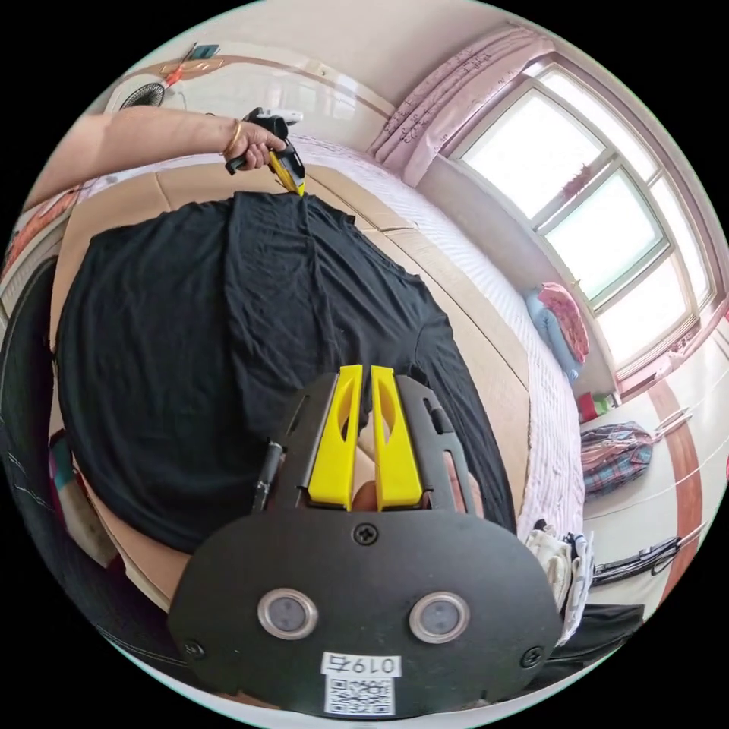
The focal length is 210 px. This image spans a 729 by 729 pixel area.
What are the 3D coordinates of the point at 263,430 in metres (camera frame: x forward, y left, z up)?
(0.184, 0.097, -0.057)

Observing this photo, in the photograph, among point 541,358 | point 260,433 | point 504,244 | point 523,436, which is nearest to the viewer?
point 260,433

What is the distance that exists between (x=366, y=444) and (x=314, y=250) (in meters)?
0.339

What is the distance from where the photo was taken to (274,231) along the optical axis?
1.097 ft

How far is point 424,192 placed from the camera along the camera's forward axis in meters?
1.559

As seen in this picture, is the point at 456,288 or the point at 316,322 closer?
the point at 316,322

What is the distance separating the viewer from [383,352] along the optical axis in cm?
32.1

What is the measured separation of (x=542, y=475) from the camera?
43.0 centimetres

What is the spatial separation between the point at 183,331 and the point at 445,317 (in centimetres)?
49.4

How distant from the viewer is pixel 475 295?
0.707m

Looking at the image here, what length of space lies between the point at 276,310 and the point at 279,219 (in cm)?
27.0

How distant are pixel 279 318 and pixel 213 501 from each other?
0.718ft

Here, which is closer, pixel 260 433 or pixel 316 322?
pixel 260 433

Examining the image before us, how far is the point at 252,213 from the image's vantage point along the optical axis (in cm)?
32.8

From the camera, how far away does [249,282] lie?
0.257m

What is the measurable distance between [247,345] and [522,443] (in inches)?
23.40

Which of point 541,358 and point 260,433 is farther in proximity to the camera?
point 541,358

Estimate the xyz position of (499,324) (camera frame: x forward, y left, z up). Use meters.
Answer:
(0.700, -0.503, 0.171)

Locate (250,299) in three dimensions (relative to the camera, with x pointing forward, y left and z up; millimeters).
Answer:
(246, 149, 92)

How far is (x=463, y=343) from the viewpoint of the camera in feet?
1.606

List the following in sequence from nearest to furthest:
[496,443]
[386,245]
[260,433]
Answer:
[260,433], [496,443], [386,245]

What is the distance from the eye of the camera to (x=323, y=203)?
48.5 cm

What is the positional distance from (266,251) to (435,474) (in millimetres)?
378
